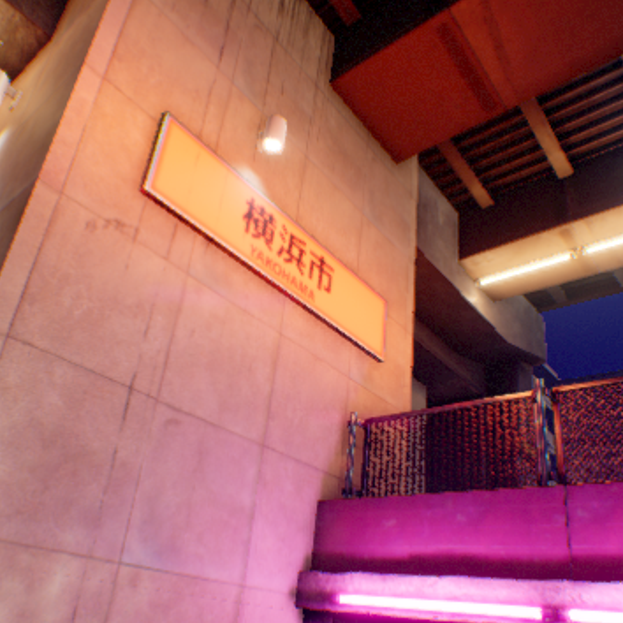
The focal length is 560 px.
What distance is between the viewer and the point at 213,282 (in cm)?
647

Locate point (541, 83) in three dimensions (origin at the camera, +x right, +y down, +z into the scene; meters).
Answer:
(3.62, -3.54, 9.41)

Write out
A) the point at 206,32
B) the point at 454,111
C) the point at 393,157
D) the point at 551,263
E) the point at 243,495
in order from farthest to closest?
1. the point at 551,263
2. the point at 393,157
3. the point at 454,111
4. the point at 206,32
5. the point at 243,495

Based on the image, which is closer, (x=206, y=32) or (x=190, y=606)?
(x=190, y=606)

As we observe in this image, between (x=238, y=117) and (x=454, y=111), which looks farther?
(x=454, y=111)

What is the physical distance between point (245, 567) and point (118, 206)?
3928 millimetres

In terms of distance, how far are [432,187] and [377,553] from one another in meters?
9.34

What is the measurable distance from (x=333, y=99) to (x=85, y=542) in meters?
7.92

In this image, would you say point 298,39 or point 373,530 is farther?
point 298,39

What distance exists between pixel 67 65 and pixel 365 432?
5.66 metres

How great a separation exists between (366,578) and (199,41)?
670 cm

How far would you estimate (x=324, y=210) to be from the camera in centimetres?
872

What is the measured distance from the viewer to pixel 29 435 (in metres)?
4.38

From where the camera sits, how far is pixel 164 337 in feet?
18.7

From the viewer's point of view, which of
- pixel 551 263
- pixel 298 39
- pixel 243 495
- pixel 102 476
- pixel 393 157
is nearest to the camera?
pixel 102 476

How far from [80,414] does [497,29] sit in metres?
7.91

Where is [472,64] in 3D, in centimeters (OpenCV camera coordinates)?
(249, -377, 924)

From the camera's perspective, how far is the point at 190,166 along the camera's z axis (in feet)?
21.5

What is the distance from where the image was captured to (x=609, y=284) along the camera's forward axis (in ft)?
54.2

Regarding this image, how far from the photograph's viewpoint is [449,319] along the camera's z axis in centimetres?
1415

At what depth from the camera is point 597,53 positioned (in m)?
8.90

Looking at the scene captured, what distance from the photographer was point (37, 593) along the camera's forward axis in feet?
13.4

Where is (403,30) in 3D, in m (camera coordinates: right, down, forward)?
(1.39, -4.21, 9.10)
